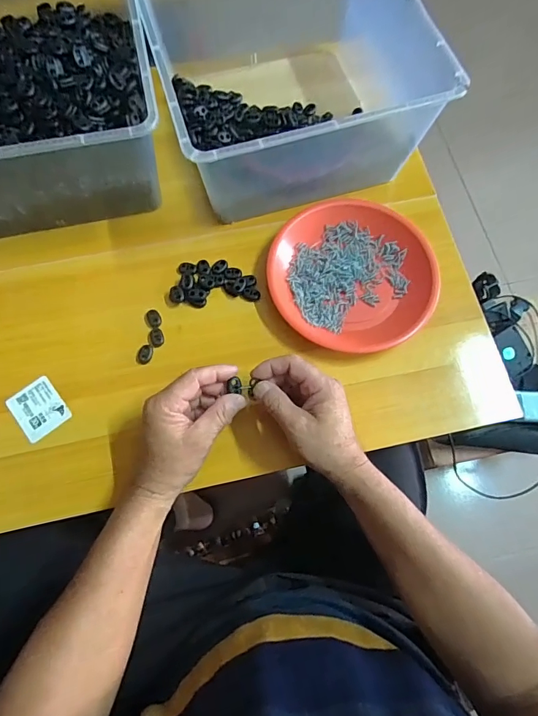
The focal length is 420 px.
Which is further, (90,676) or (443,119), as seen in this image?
(443,119)

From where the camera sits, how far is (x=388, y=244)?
518 mm

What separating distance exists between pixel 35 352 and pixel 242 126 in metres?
0.386

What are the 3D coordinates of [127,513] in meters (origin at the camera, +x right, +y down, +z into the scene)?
(-0.125, 0.138, 0.372)

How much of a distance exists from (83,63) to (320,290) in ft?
1.226

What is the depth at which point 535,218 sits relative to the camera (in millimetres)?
1211

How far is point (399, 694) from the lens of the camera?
0.298m

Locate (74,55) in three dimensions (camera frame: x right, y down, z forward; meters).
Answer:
(-0.218, -0.339, 0.472)

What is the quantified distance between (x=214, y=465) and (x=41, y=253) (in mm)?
322

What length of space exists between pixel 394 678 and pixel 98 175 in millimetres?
546

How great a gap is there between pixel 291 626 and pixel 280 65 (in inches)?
27.77

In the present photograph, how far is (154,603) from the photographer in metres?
0.471

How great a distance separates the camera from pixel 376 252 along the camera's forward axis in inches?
20.41

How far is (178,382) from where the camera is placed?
38.9 cm

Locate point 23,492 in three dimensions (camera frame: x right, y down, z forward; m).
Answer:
(-0.256, 0.141, 0.440)

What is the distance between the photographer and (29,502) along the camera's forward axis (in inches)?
17.28

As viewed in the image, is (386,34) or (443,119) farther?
(443,119)

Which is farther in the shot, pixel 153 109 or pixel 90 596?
pixel 153 109

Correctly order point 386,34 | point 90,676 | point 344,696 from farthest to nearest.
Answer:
point 386,34 > point 90,676 > point 344,696

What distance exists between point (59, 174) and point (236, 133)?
0.733 ft

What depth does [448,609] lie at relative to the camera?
350 millimetres

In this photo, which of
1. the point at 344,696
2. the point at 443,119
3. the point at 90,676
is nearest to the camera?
the point at 344,696

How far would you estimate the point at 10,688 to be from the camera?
0.310m
